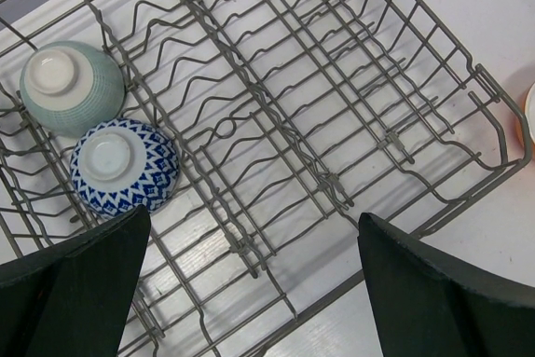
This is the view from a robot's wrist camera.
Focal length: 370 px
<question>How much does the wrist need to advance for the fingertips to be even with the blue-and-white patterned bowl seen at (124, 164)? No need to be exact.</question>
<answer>6 in</answer>
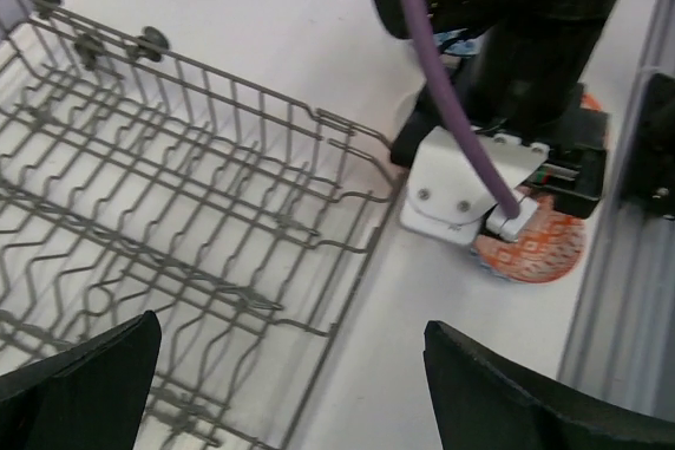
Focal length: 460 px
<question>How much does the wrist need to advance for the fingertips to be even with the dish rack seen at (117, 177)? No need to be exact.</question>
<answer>12 in</answer>
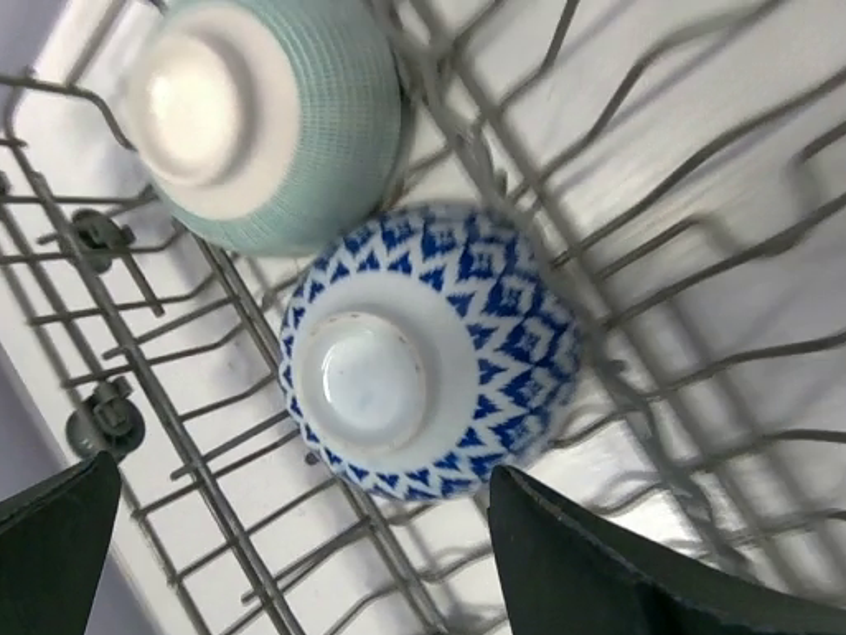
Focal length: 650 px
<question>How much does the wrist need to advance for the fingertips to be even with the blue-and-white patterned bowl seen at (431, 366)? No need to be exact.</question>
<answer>2 in</answer>
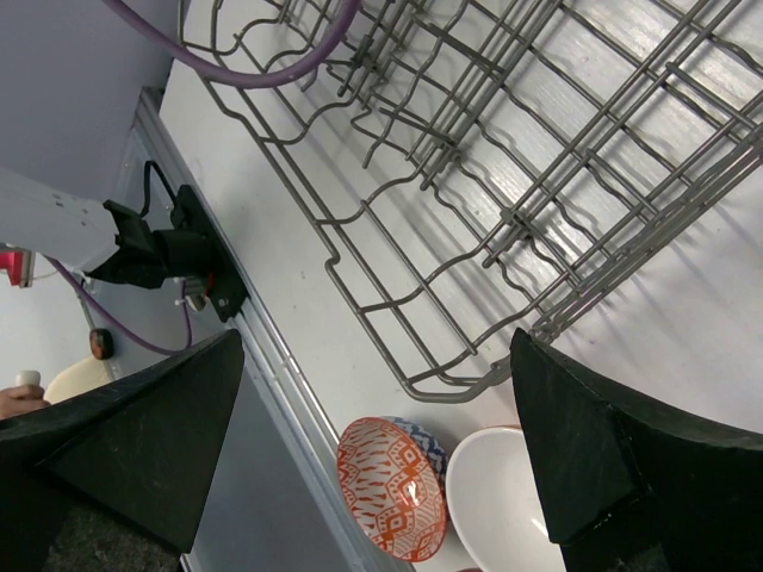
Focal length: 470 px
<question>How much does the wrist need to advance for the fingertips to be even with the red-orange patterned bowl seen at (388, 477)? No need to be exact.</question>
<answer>2 in</answer>
